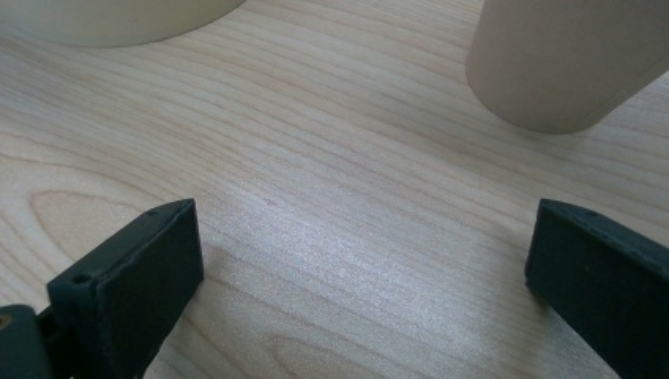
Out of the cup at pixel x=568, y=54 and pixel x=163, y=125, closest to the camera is the cup at pixel x=568, y=54.
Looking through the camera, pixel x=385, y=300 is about 9.5 cm away.
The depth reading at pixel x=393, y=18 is 14.6 cm.
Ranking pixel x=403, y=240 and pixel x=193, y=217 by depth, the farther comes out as pixel x=403, y=240.
